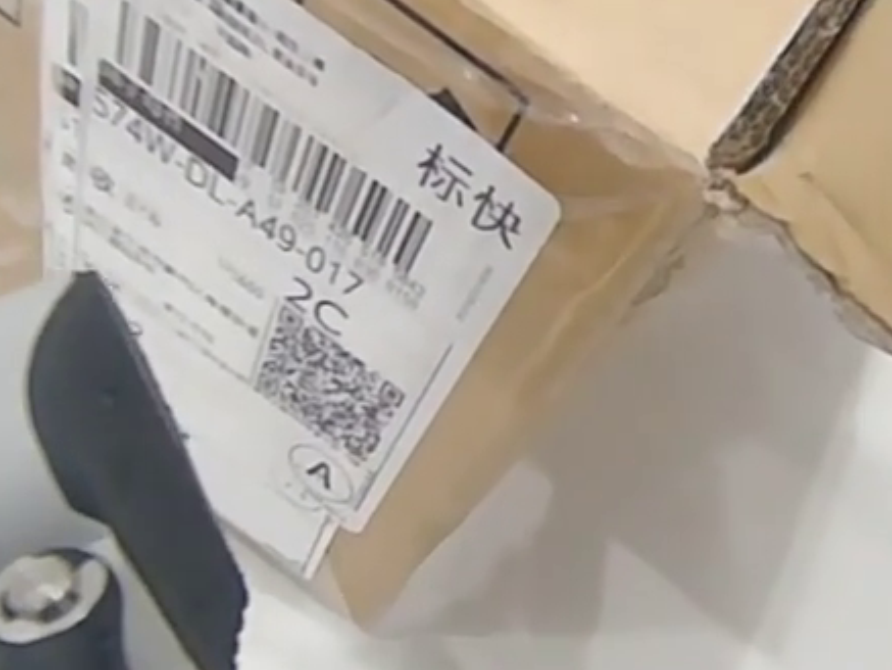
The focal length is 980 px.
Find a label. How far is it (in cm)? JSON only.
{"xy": [311, 246], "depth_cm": 15.0}
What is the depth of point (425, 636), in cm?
24.4
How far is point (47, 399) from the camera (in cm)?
9.0
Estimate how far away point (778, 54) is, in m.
0.13
